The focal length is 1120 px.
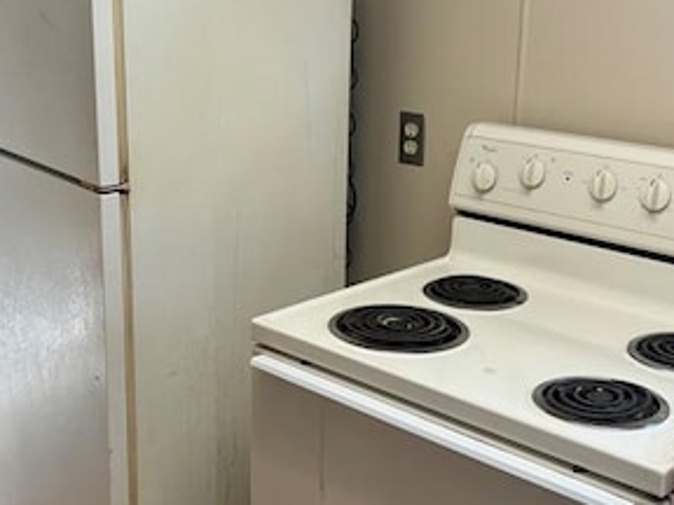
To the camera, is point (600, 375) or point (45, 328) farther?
point (45, 328)

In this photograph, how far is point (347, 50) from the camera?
2300 millimetres

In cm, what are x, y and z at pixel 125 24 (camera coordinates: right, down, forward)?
(-37, -40, 192)

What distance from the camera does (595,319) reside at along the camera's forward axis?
1.94 m

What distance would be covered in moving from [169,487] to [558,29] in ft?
3.84

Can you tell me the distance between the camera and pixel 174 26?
78.5 inches

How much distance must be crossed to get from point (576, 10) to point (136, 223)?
35.5 inches

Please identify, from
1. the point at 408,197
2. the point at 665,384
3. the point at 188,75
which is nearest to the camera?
the point at 665,384

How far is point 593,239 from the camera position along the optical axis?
2017 mm

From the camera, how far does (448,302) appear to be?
1.99m

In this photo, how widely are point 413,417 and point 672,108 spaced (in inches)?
30.6

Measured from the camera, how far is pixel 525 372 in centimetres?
169

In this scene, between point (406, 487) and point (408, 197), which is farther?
point (408, 197)

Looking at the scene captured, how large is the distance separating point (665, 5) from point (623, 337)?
0.59 metres

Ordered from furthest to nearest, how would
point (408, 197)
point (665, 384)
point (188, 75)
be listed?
point (408, 197) > point (188, 75) > point (665, 384)

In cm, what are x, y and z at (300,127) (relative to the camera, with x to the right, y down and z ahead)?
(-7, -25, 225)

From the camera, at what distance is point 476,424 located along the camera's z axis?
1569 millimetres

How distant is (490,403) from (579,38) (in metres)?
0.85

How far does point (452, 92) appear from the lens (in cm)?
232

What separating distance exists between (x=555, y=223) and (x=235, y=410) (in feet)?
2.50

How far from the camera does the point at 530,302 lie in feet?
6.60

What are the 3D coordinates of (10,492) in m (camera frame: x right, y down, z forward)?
(-0.75, 0.55, 2.55)

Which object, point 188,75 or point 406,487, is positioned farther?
point 188,75
